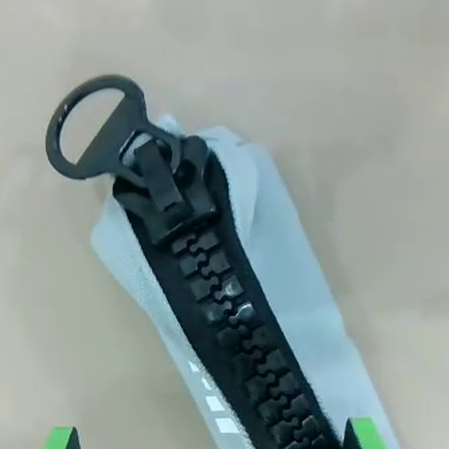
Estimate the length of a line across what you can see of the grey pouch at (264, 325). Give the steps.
True size: about 7.9 cm
Endpoints: (181, 373), (328, 289)
Apparent size = sqrt((328 - 181)^2 + (373 - 289)^2) = 169 px
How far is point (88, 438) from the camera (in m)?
0.241
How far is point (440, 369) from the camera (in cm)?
22.8
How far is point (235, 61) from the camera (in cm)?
21.1
